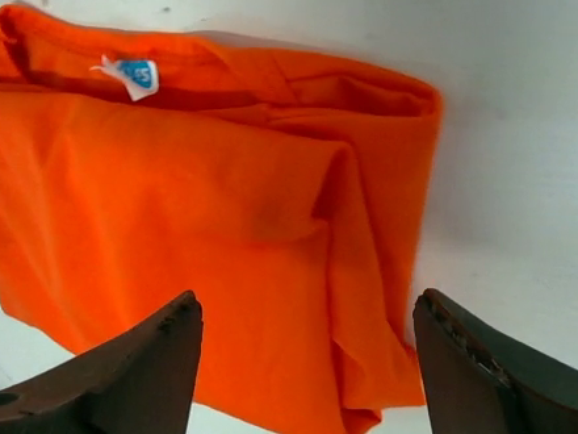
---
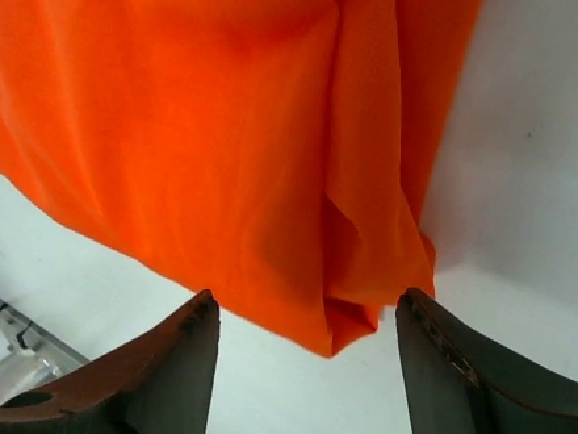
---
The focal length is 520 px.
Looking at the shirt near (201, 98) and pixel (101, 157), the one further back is pixel (101, 157).
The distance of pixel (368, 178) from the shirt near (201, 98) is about 5.9 centimeters.
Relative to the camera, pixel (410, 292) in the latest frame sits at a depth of 13.7 centimeters.
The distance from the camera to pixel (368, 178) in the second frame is 14.7 centimeters.
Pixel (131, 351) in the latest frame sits 9.9 centimeters from the camera.
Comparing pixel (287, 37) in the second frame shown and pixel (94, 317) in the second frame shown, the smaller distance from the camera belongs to pixel (287, 37) in the second frame shown.
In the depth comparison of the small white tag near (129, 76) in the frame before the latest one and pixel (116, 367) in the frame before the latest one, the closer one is pixel (116, 367) in the frame before the latest one.
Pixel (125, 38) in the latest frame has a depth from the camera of 16.6 centimeters.
